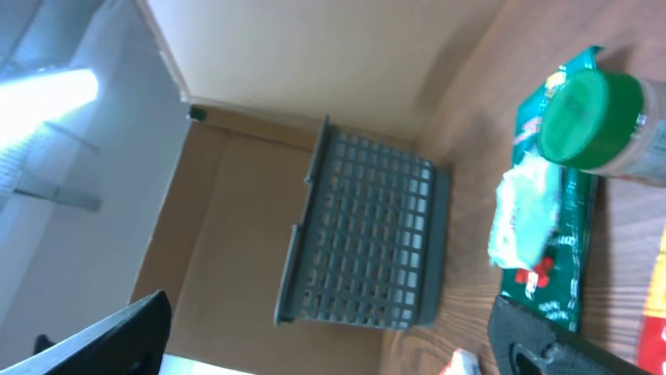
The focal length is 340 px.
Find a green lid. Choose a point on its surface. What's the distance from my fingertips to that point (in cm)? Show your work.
Where the fingertips would meet: at (329, 310), depth: about 9.5 cm
Green lid: at (595, 105), depth: about 20.9 cm
Ahead = object depth - fingertip depth = 20.9 - 9.5 = 11.4 cm
Right of the fingertips: about 16.6 cm
Down from the fingertips: about -8.5 cm
Distance = sqrt(ahead^2 + right^2 + down^2) = sqrt(11.4^2 + 16.6^2 + (-8.5)^2) = 21.9 cm
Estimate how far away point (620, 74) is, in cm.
21.0
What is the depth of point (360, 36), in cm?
76.2
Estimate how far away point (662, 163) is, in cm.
20.6
